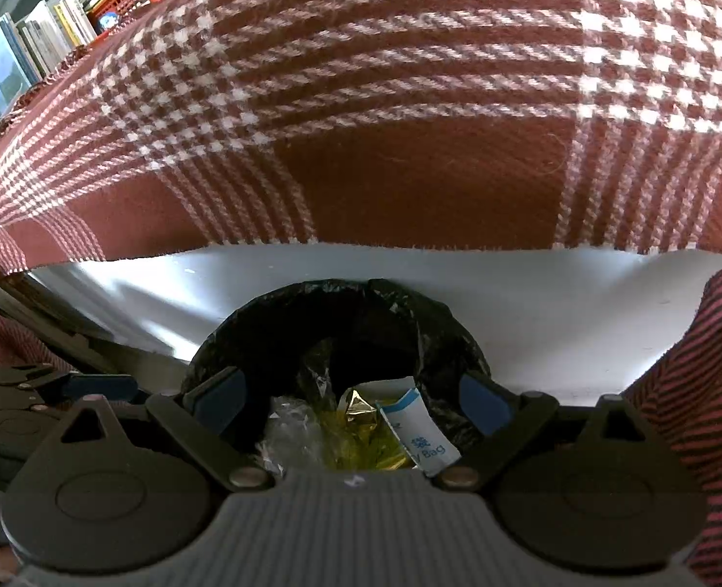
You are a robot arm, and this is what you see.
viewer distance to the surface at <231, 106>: 12 cm
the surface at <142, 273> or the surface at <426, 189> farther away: the surface at <142, 273>
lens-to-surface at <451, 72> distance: 9 cm
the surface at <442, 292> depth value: 28 cm
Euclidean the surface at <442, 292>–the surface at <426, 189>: 15 cm
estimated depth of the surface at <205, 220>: 20 cm
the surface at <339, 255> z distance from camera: 28 cm
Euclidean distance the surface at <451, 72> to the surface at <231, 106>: 8 cm
